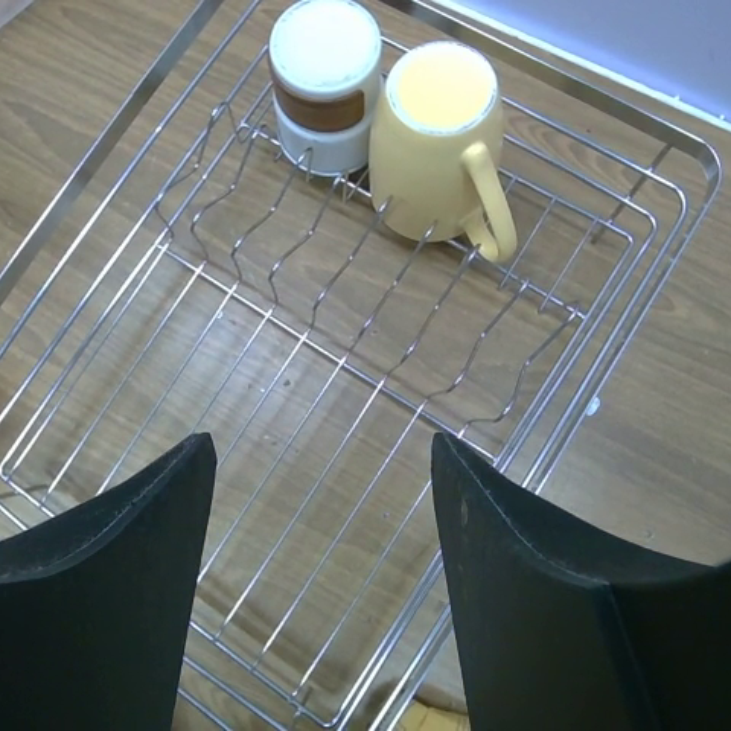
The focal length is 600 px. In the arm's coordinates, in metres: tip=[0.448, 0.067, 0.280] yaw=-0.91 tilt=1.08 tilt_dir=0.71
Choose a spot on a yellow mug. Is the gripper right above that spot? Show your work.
Yellow mug: pixel (437, 128)
Going straight down, the gripper lands at: (377, 477)
Offset right in the picture ≈ 0.042 m
Offset up in the picture ≈ 0.168 m
Picture right, in the arm's axes = (cos(yaw), sin(yaw)) = (cos(-0.91), sin(-0.91)) = (0.614, -0.790)
Picture up, in the arm's axes = (-sin(yaw), cos(yaw)) = (0.790, 0.614)
Move = offset right × picture right + offset up × picture up = 0.042 × (0.614, -0.790) + 0.168 × (0.790, 0.614) = (0.159, 0.070) m
Target = tip + move = (0.448, 0.067) + (0.159, 0.070) = (0.607, 0.137) m
Length of the move = √(0.159² + 0.070²) = 0.174 m
Lined up (within 0.02 m)? 0.174 ≥ 0.02, so no
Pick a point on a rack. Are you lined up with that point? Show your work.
Rack: pixel (200, 285)
Going straight down, the gripper lands at: (377, 477)
Offset right in the picture ≈ -0.128 m
Offset up in the picture ≈ 0.141 m
Picture right, in the arm's axes = (cos(yaw), sin(yaw)) = (cos(-0.91), sin(-0.91)) = (0.614, -0.790)
Picture up, in the arm's axes = (-sin(yaw), cos(yaw)) = (0.790, 0.614)
Move = offset right × picture right + offset up × picture up = -0.128 × (0.614, -0.790) + 0.141 × (0.790, 0.614) = (0.033, 0.188) m
Target = tip + move = (0.448, 0.067) + (0.033, 0.188) = (0.481, 0.255) m
Length of the move = √(0.033² + 0.188²) = 0.191 m
Lined up (within 0.02 m)? 0.191 ≥ 0.02, so no
